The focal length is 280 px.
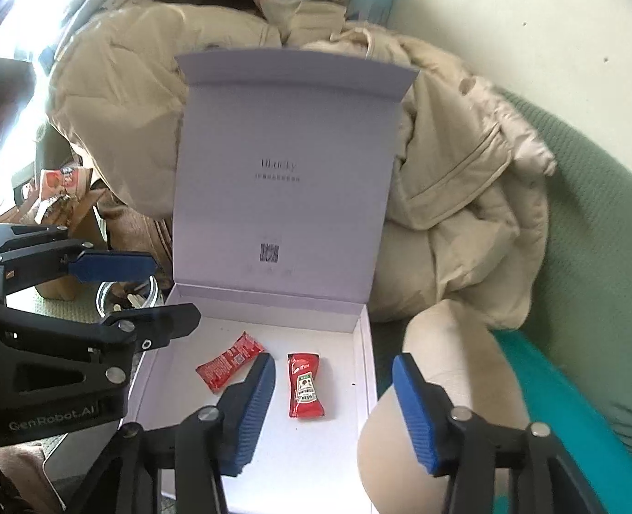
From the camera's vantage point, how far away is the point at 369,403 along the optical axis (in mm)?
233

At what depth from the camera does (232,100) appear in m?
0.248

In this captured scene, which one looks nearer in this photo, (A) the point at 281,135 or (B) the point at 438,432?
(B) the point at 438,432

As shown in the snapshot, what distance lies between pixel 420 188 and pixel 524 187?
0.564 feet

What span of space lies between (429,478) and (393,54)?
1.487ft

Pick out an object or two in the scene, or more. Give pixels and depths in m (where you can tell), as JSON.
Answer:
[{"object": "green sofa", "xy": [622, 242]}, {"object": "open lilac box", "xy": [366, 357], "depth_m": 0.265}, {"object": "beige padded coat", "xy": [465, 187], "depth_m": 0.321}]

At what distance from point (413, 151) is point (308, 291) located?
20.1 centimetres

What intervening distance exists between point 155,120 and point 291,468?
1.206ft

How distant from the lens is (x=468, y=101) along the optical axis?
30.1 cm

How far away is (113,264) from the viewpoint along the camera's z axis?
0.130 m

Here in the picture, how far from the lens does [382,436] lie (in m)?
0.183

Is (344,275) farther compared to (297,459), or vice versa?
(344,275)

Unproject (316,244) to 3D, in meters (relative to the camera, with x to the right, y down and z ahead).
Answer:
(0.001, -0.013, 0.284)

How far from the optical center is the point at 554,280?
0.320 m

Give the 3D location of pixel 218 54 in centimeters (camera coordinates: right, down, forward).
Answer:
(-9.0, -18.5, 19.7)

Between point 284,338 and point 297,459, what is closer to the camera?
point 297,459

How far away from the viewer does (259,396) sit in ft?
0.302

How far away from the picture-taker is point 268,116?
0.830 feet
